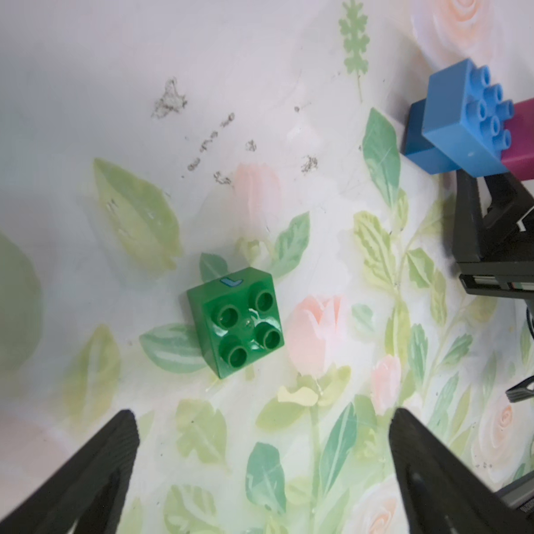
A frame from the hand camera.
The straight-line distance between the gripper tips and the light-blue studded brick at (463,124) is 6 in.
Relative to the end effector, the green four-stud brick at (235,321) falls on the left.
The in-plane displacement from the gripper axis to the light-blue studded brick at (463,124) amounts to 4 in right and 3 in up.
